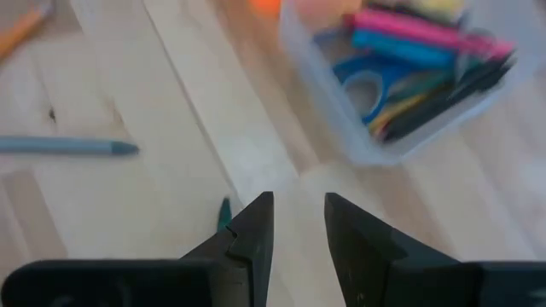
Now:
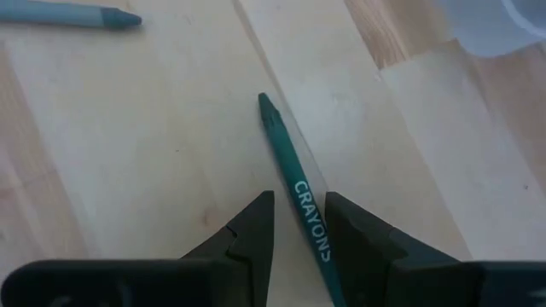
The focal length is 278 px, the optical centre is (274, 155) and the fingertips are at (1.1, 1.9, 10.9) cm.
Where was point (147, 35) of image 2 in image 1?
[142, 157]
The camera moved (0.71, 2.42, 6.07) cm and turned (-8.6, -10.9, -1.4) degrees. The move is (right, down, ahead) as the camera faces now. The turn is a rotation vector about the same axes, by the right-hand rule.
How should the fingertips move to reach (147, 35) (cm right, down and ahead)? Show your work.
Match in image 1: (142, 157)
Lens distortion: small
Corrected for the turn = (142, 157) rotated by (8.6, 10.9, 1.4) degrees = (202, 114)
Parallax in y = 114 - 35 = 79 px
Pixels from centre = 114 - 155 = -41 px
Depth = (focal length * move down - pixels from centre * move ahead) / parallax = (278 * 2.42 - (-41) * 6.07) / 79 = (672.76 - (-248.87)) / 79 = 921.63 / 79 = 11.7 cm
Right of the camera = (x - centre x) * depth / focal length = (147 - 274) * 11.7 / 278 = -5.3 cm
Down from the camera = (y - centre y) * depth / focal length = (35 - 155) * 11.7 / 278 = -5.1 cm
Offset = (right, down, depth) - fingertips = (-5.3, -5.1, 11.7) - (1.1, 1.9, 10.9) = (-6.4, -7.0, 0.8) cm
If I closed now, would that point be between the fingertips? no
